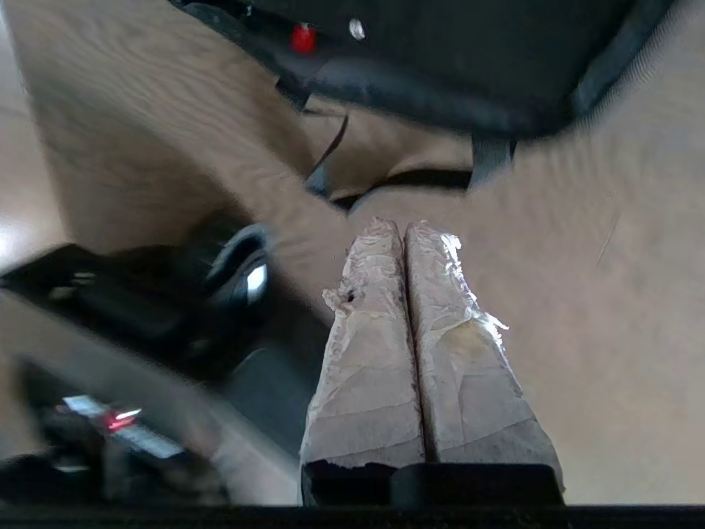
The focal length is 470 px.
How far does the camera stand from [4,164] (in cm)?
74.7

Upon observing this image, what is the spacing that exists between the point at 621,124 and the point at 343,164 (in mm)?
260

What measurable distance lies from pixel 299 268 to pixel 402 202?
180mm

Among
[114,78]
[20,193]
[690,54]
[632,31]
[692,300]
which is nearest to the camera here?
[632,31]

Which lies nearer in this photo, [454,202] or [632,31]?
[632,31]

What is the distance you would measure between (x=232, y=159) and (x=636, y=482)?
2.076ft

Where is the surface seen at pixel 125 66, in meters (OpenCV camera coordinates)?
(-0.267, -0.232, 0.560)

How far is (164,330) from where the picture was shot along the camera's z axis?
0.413 m

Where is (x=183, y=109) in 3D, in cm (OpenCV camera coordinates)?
(-19.7, -18.1, 55.6)

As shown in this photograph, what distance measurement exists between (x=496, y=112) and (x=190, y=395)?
0.311 meters

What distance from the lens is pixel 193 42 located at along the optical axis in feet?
1.655

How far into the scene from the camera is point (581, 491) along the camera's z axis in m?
0.625

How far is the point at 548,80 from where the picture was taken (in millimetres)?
257

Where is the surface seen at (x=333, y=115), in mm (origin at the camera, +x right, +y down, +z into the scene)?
(-19, -149, 477)

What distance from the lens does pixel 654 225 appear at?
407 millimetres

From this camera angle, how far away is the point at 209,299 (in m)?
0.483

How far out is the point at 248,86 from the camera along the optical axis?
19.80 inches

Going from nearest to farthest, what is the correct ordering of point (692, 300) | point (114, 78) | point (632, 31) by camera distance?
point (632, 31), point (692, 300), point (114, 78)

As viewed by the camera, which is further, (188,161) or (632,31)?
(188,161)

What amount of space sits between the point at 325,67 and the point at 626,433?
518 millimetres

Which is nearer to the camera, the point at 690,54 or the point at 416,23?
the point at 416,23

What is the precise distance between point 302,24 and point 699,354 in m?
0.464

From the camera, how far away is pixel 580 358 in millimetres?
507
